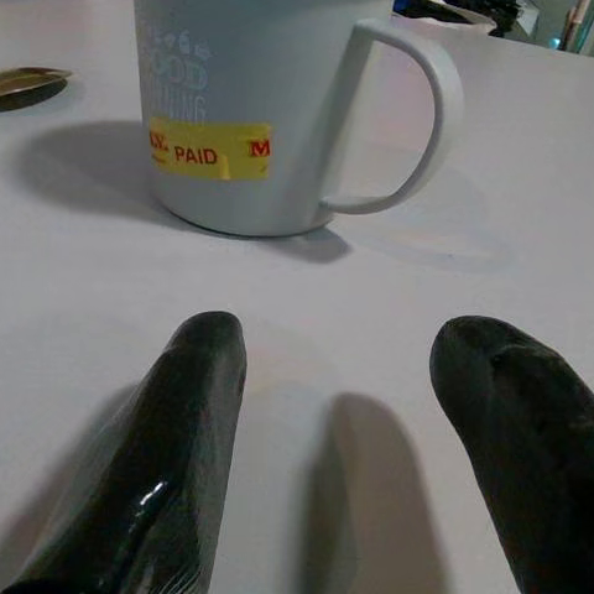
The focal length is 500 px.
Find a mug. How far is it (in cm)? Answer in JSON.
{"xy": [250, 81], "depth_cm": 13.3}
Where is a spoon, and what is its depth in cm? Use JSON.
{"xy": [19, 87], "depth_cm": 23.5}
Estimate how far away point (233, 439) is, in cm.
10.2
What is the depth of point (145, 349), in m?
0.12
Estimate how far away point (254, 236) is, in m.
0.17
